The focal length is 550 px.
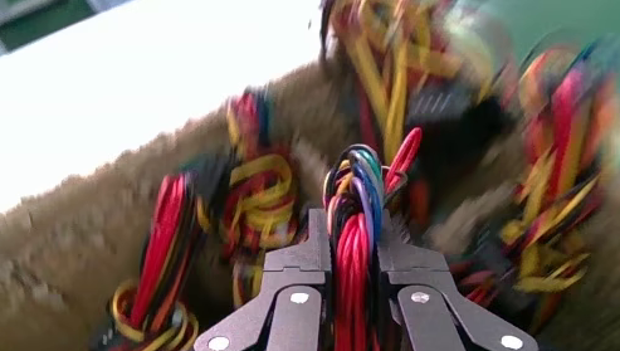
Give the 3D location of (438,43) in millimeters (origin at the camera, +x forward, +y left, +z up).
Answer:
(234, -54, 55)

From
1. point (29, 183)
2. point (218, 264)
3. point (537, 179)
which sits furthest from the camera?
point (29, 183)

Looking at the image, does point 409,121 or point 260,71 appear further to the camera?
point 260,71

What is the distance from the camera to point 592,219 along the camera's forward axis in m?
0.198

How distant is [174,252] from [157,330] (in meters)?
0.046

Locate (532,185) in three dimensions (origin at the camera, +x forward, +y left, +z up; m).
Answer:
(0.191, -0.078, -0.004)

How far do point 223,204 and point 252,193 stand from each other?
0.015 metres

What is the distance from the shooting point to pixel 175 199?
228 mm

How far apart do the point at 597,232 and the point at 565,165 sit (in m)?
0.038

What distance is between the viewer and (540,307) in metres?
0.218

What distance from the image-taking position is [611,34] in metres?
1.527

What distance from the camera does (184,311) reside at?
0.262 m

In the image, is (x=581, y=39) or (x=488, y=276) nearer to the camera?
(x=488, y=276)

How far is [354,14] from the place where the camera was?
0.237 m

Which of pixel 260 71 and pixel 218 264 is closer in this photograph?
pixel 218 264

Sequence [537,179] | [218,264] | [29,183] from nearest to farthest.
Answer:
1. [537,179]
2. [218,264]
3. [29,183]

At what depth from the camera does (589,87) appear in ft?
0.555

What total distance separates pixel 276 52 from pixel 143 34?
217 millimetres

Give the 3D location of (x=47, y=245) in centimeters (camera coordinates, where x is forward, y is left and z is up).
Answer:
(24.7, 11.9, -3.2)

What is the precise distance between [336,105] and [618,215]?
0.131 m

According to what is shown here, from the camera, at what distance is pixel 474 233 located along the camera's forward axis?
226 mm

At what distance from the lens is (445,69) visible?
0.229m
